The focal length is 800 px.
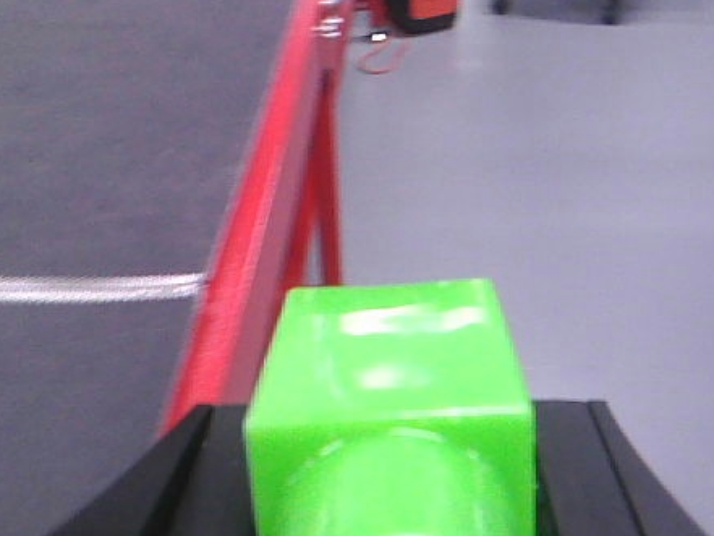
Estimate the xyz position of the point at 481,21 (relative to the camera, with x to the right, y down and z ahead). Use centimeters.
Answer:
(40.5, -80.4, 256.6)

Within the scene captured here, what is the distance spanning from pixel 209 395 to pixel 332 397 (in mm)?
479

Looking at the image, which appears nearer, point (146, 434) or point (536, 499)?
point (536, 499)

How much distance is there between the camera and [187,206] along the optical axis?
28.03 inches

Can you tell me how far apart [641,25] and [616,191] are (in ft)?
2.898

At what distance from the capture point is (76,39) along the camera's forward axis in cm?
95.3

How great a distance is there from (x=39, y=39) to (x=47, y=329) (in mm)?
493

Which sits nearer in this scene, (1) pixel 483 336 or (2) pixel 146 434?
(1) pixel 483 336

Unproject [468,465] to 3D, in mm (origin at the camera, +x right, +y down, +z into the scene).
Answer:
(13, 23, 94)

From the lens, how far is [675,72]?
2.296 meters

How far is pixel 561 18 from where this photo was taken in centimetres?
255.8

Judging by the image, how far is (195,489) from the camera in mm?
104

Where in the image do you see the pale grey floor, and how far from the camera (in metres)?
[664,233], 1.805 metres

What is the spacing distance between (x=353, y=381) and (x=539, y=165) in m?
1.975

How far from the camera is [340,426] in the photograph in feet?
0.310

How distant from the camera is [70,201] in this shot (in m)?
0.723

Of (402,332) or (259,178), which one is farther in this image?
(259,178)

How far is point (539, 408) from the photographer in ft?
0.348
